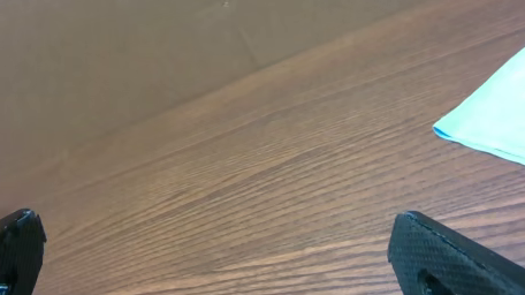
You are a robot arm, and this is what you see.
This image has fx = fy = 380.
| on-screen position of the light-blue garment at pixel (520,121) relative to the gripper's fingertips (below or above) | above |
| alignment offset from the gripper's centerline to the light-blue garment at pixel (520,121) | 24.2 centimeters to the right; 7.3 centimeters down |
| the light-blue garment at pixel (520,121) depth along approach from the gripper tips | 19.0 centimeters |
